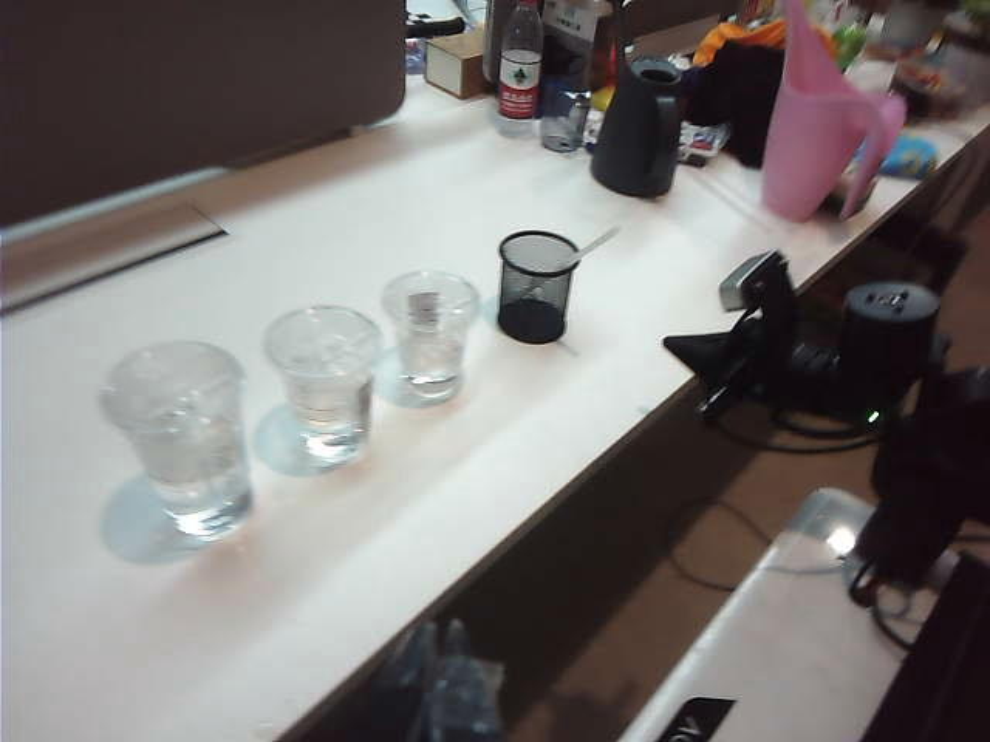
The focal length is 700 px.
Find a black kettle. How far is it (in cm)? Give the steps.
Location: (639, 125)
Edge pixels: (606, 116), (679, 136)
Span in pixels = √((679 - 606)² + (136 - 116)²) = 76 px
Physical span ≈ 11.4 cm
Distance = focal length · physical span / span in pixels = 700 · 11.4 / 76 = 105.0 cm
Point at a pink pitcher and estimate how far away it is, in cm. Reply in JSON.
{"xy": [814, 115], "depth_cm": 98.8}
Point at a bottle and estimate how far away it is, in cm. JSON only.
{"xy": [522, 65], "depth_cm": 114.0}
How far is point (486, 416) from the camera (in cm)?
71.7
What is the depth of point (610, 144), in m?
1.076
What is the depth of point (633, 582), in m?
1.609
